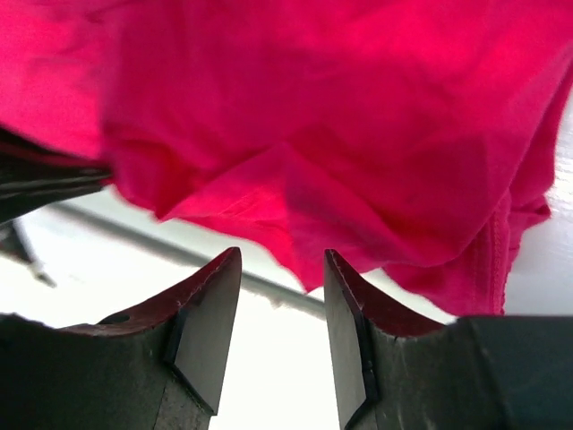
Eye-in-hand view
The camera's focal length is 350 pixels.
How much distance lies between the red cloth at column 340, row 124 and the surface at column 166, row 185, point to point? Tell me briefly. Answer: Looks like 10.0 cm.
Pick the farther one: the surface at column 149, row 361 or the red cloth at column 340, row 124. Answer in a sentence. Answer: That's the red cloth at column 340, row 124.
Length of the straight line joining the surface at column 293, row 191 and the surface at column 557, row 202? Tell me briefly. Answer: Roughly 11.2 cm.
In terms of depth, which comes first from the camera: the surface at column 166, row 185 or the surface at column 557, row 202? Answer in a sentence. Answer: The surface at column 557, row 202 is nearer.
